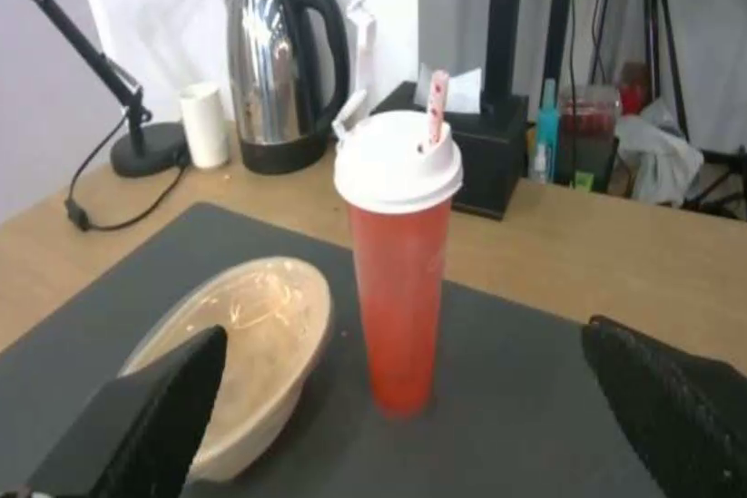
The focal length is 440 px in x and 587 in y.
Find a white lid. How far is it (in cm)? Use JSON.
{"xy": [383, 175], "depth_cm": 28.5}
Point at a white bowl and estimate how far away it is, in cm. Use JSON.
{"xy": [271, 304], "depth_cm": 44.1}
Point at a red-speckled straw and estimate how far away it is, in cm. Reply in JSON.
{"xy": [437, 121], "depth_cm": 27.8}
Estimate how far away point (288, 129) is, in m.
0.719
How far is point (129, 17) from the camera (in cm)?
97.8
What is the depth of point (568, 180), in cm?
106.3
